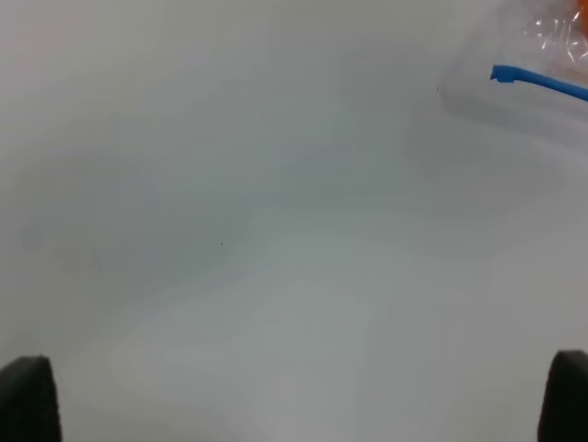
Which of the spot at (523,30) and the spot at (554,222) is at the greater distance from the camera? the spot at (523,30)
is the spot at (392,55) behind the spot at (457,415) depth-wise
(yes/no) Yes.
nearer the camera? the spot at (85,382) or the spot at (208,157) Pretty sure it's the spot at (85,382).
